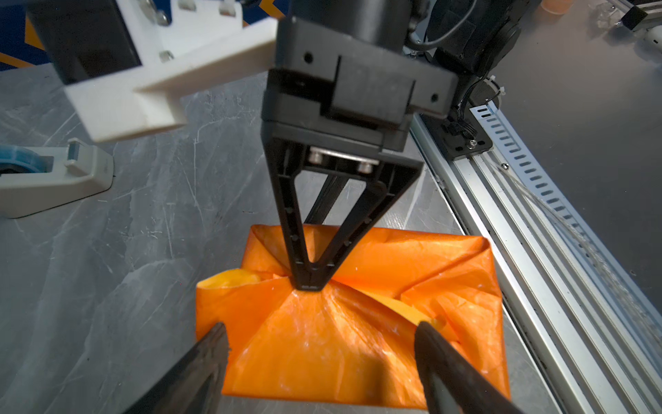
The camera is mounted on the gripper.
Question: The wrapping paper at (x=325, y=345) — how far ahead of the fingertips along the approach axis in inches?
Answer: 0.4 inches.

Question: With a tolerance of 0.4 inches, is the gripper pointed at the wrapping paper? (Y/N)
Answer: N.

